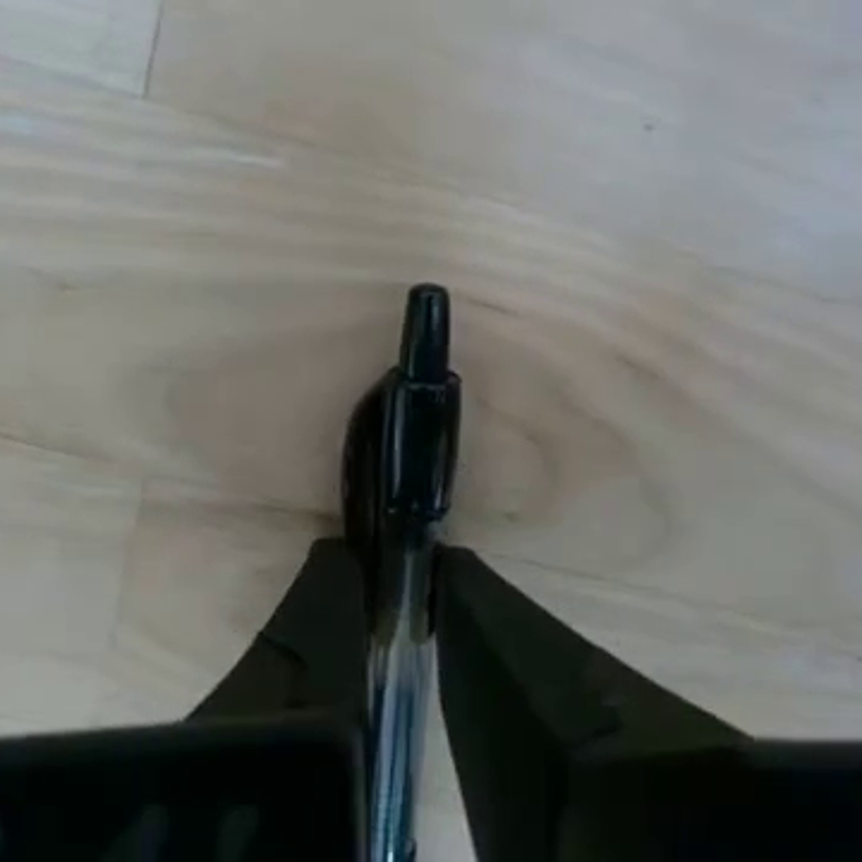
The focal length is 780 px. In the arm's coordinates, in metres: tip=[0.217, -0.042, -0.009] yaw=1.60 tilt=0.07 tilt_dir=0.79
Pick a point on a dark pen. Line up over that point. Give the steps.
Dark pen: at (403, 456)
Spot straight below the gripper: (408, 565)
Gap right in the picture ≈ -0.002 m
Gap up in the picture ≈ 0.019 m
Picture right, in the arm's axes = (cos(yaw), sin(yaw)) = (cos(1.60), sin(1.60)) = (-0.029, 1.000)
Picture up, in the arm's axes = (-sin(yaw), cos(yaw)) = (-1.000, -0.029)
Move = gap right × picture right + gap up × picture up = -0.002 × (-0.029, 1.000) + 0.019 × (-1.000, -0.029) = (-0.019, -0.003) m
Goal = tip + move = (0.217, -0.042) + (-0.019, -0.003) = (0.198, -0.045) m
Length of the move = √((-0.019)² + (-0.003)²) = 0.019 m
Lined up to begin with (within 0.02 m)? 0.019 < 0.02, so yes
